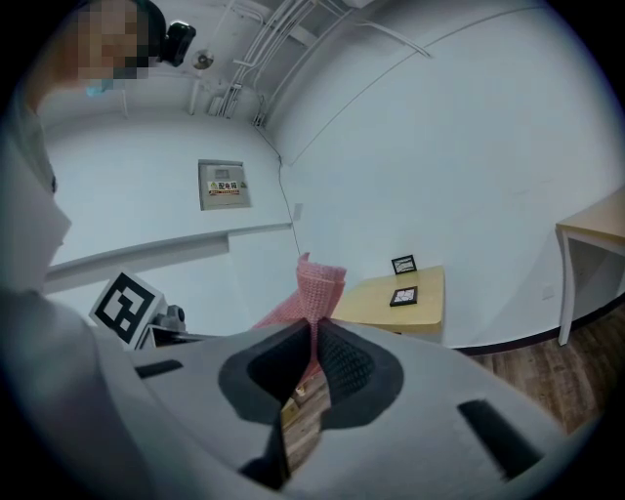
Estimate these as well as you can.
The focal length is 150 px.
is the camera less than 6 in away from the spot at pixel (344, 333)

Yes.

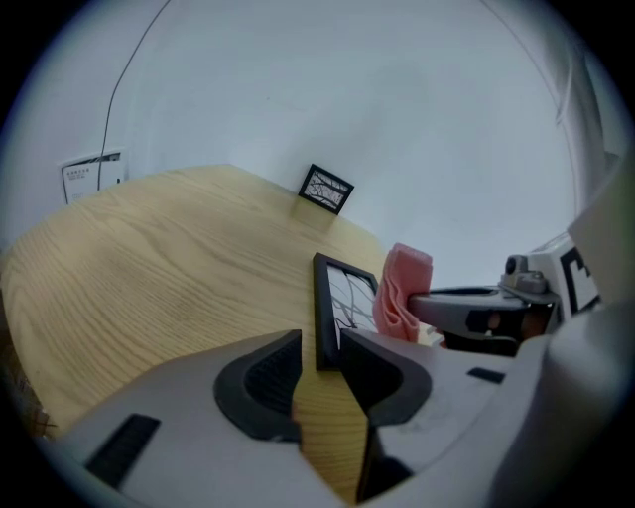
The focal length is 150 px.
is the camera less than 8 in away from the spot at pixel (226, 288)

Yes.

